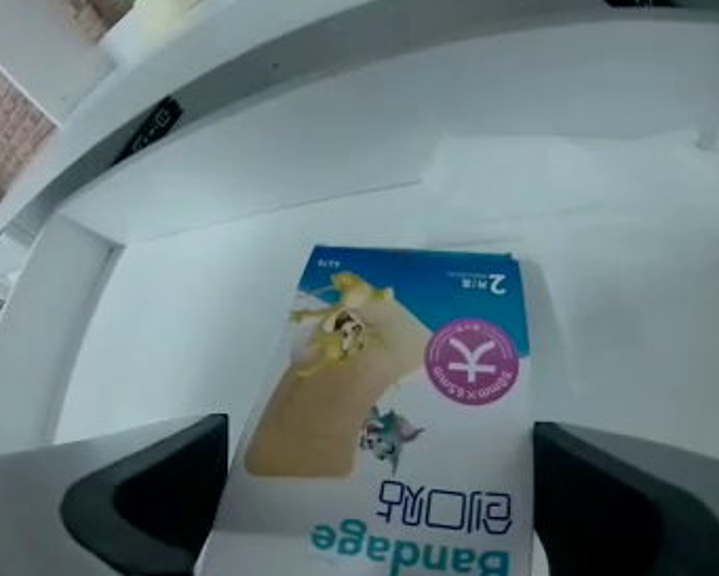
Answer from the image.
Can you tell me whether the spot at (203, 146) or the spot at (296, 509) is closer to the camera? Answer: the spot at (296, 509)
How far away from the viewer does the drawer at (661, 302) sit? I need it in cm. Answer: approximately 9.9 cm
depth check: the spot at (443, 214) vs the spot at (353, 258), which is farther Answer: the spot at (443, 214)
Please report the distance between the lens and the box at (395, 397). I need it in cm. Answer: approximately 10.0 cm
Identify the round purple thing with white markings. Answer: A printed badge on the packaging
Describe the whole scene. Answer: A gripper with black fingers is positioned around a colorful bandage box in what looks like a white drawer. A crumpled, whitish, thin sheet lies near the right side, and a patch of brick-patterned surface shows at the upper left.
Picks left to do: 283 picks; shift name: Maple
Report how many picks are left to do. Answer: 283 picks
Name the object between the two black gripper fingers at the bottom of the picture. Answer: It is a box of bandages with cartoon characters on it.
